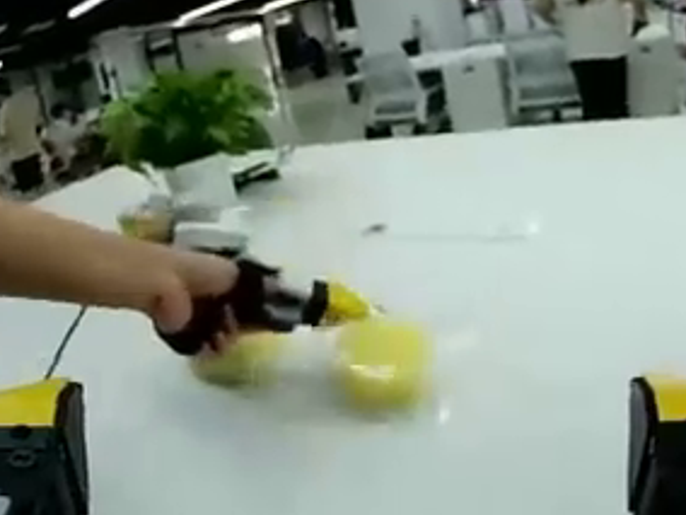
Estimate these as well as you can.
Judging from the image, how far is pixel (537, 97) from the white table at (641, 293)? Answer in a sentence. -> The distance from pixel (537, 97) to the white table at (641, 293) is 2.98 m.
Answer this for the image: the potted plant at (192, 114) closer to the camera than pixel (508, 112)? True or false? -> true
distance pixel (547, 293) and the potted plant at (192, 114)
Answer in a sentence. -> The estimated distance from the potted plant at (192, 114) to pixel (547, 293) is 0.75 m.
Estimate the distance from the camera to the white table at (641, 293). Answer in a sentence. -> The distance from the camera to the white table at (641, 293) is 0.46 m.
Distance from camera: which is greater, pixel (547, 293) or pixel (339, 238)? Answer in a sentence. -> When pixel (547, 293) and pixel (339, 238) are compared by camera distance, the farther is pixel (339, 238).
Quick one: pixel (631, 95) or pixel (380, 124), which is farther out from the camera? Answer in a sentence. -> Depth comparison of pixel (380, 124) and pixel (631, 95): the farther is pixel (380, 124).
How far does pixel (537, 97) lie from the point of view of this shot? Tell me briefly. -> Judging by eye, pixel (537, 97) is 3.06 m from the camera.
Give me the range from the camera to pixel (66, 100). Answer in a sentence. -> The estimated depth of pixel (66, 100) from the camera is 4.91 m.
